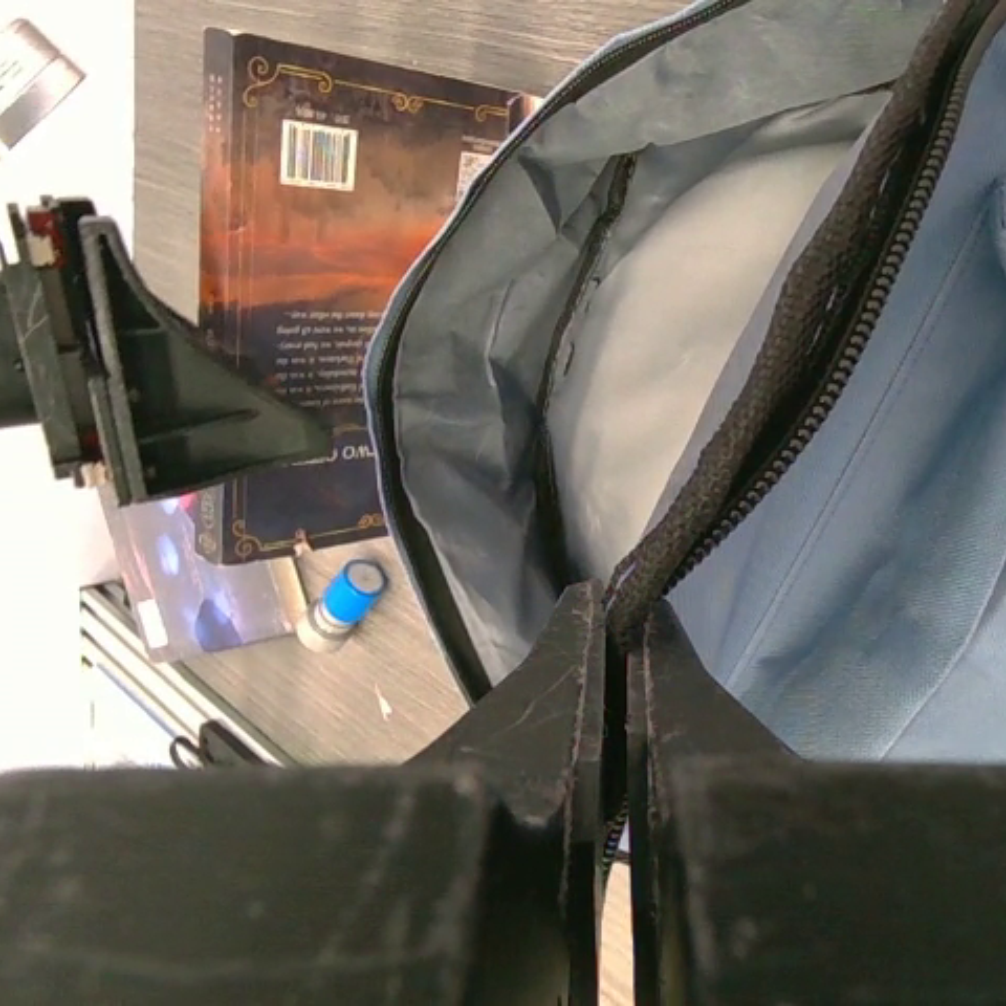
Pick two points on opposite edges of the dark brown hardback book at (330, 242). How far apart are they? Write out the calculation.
True size ≈ 21.2 cm
Edges: (261, 558), (370, 61)
Apparent size = √((370 - 261)² + (558 - 61)²) = 509 px
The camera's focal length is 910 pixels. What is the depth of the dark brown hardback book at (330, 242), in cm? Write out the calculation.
Distance = focal length × true size / apparent size = 910 × 21.2 / 509 = 37.9 cm
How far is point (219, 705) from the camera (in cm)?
70.6
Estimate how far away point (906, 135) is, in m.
0.115
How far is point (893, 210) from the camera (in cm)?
11.4
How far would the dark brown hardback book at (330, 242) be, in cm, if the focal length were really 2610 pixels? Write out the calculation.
Distance = focal length × true size / apparent size = 2610 × 21.2 / 509 = 108.7 cm
